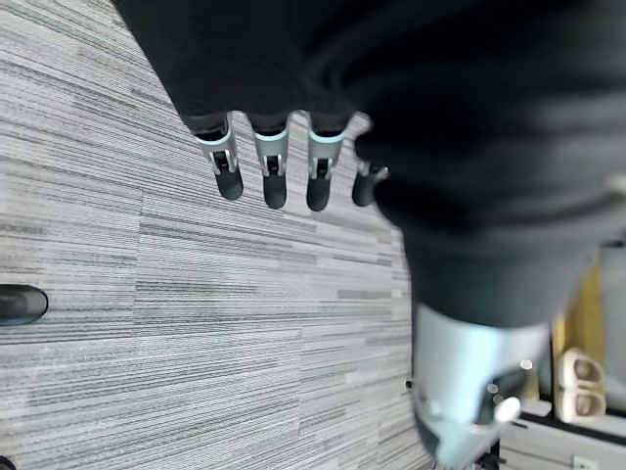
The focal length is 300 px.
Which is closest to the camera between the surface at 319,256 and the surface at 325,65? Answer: Between the surface at 319,256 and the surface at 325,65, the lens is nearest to the surface at 325,65.
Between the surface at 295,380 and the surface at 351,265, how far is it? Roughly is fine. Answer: The 3D distance between the surface at 351,265 and the surface at 295,380 comes to 39 cm.
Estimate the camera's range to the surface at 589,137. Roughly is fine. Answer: By my estimate, the surface at 589,137 is 4 cm from the camera.
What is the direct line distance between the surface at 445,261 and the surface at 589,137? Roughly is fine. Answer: In the real scene, the surface at 445,261 and the surface at 589,137 are separated by 3 cm, point to point.
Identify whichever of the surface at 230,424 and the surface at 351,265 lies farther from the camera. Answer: Of the two, the surface at 230,424 and the surface at 351,265, the farther is the surface at 351,265.
